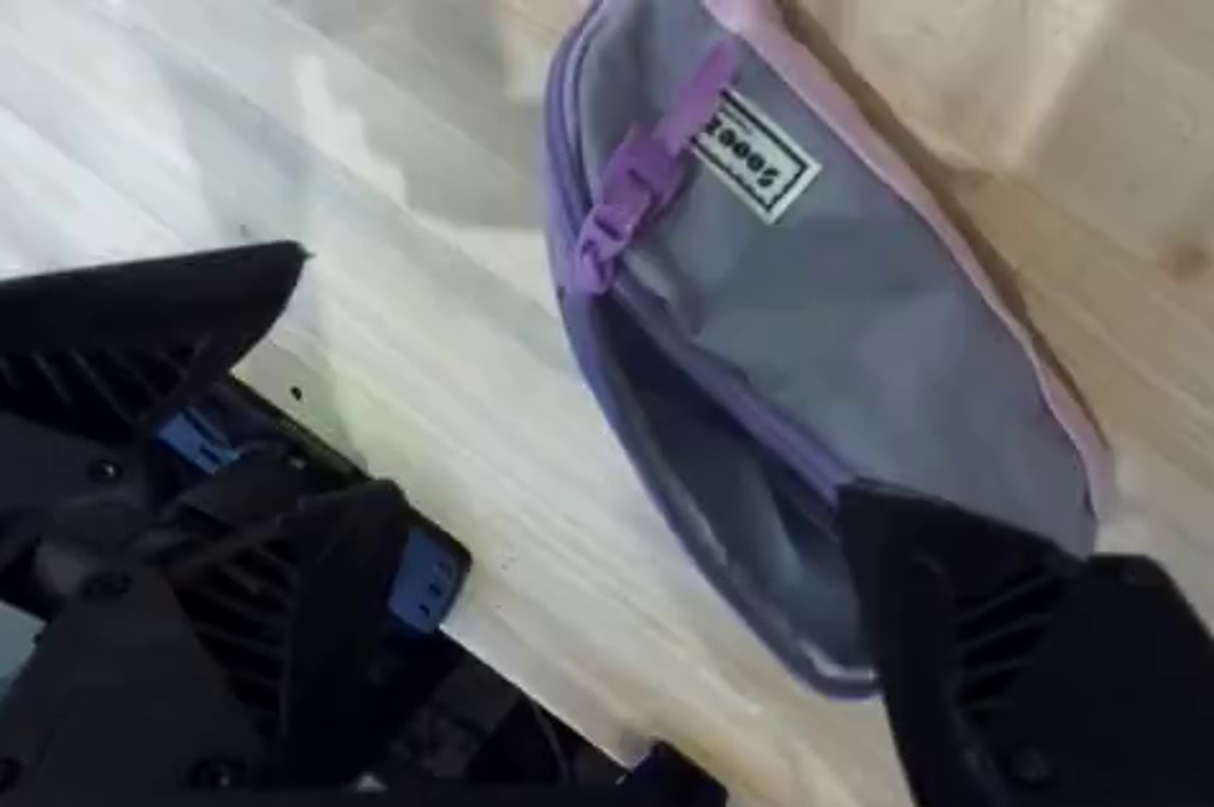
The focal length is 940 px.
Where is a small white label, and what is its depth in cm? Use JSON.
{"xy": [765, 167], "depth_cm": 23.8}
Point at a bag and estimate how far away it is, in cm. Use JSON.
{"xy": [803, 348], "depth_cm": 24.2}
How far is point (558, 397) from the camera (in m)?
0.390
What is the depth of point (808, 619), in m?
0.272
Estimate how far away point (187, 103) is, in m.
0.400
